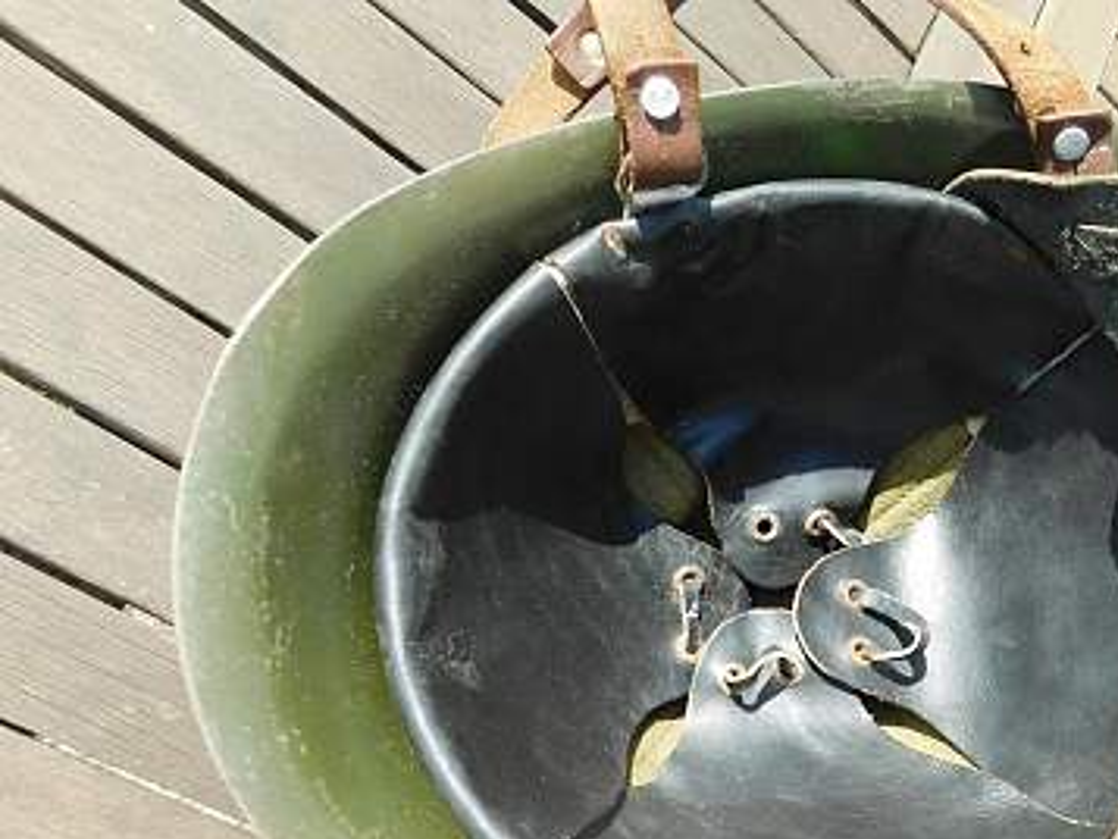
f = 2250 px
How long does the leather tab @ (662,136) measure from end to end? Tell me briefly. -> close to 0.029 m
How wide does the leather tab @ (662,136) measure? Tell me briefly. -> Something like 0.016 m.
How far away does the leather tab @ (662,136) sit from the point where this was shot? Tell me briefly. -> 0.465 m from the camera.
Estimate depth: the leather liner pad @ (527,586). Tell me briefly. -> 0.524 m or so.
